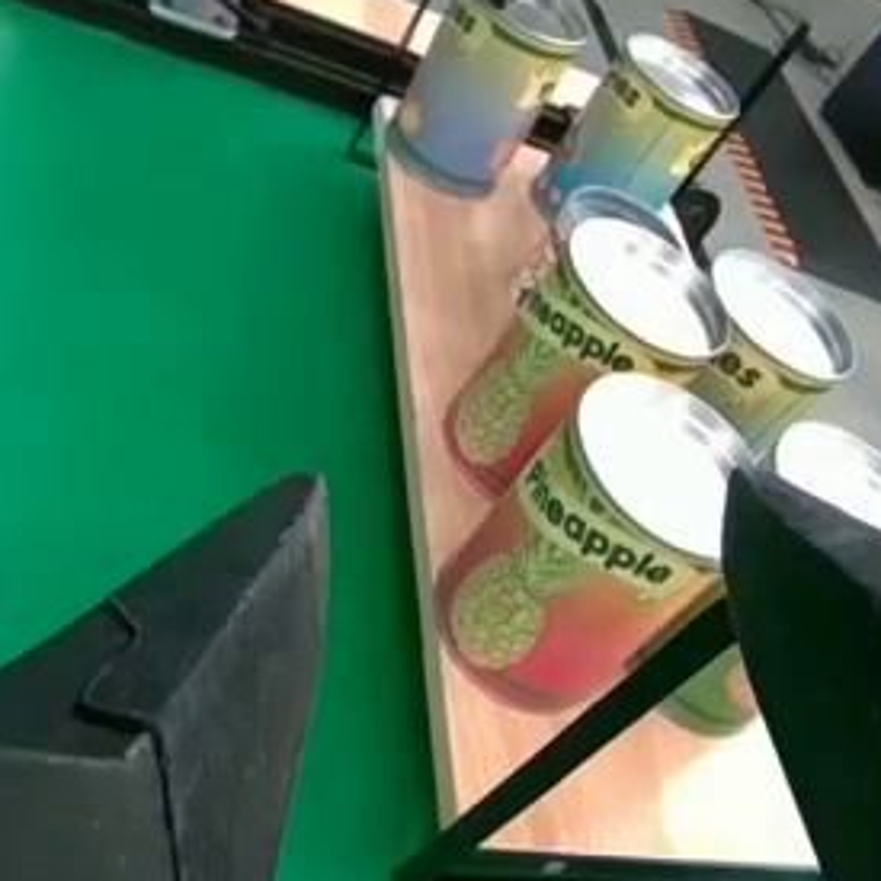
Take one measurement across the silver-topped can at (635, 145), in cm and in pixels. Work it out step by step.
True size: about 5.8 cm
Edges: (585, 112), (681, 176)
Apparent size = sqrt((681 - 585)^2 + (176 - 112)^2) = 115 px
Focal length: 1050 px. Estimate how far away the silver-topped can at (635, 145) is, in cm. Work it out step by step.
Distance = focal length * true size / apparent size = 1050 * 5.8 / 115 = 53.0 cm
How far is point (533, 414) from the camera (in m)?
0.36
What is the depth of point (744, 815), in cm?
35.1
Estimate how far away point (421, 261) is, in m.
0.48
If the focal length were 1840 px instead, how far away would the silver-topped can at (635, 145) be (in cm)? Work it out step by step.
Distance = focal length * true size / apparent size = 1840 * 5.8 / 115 = 92.8 cm
